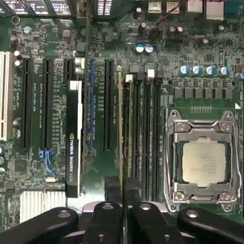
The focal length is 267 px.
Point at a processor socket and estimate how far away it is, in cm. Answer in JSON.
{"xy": [202, 164], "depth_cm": 26.2}
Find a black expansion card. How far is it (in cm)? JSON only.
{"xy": [73, 137], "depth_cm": 19.8}
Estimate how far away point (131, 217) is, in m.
0.12
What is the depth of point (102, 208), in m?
0.12
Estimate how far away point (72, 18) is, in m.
0.27
